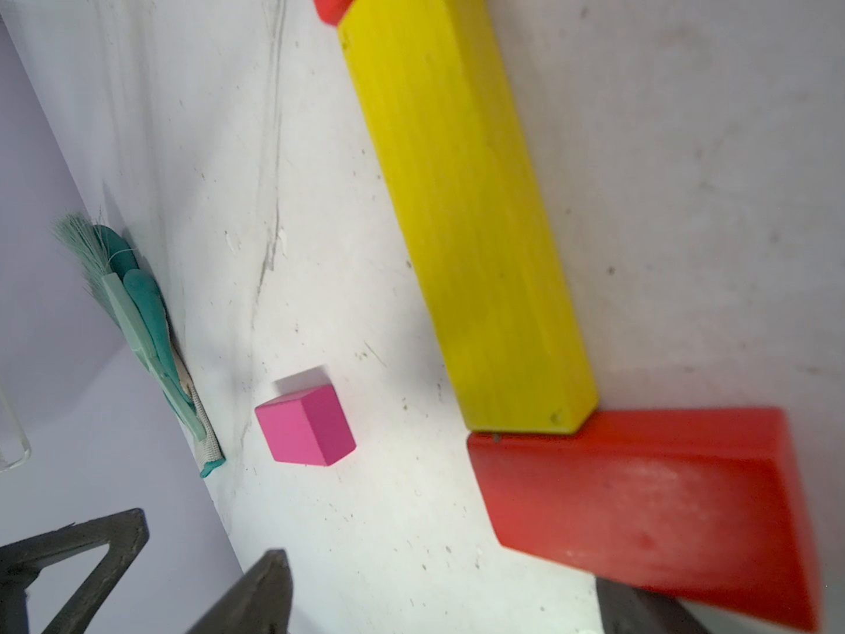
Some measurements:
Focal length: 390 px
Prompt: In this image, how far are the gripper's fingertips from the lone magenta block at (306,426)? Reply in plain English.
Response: The distance from the fingertips to the lone magenta block at (306,426) is 0.085 m.

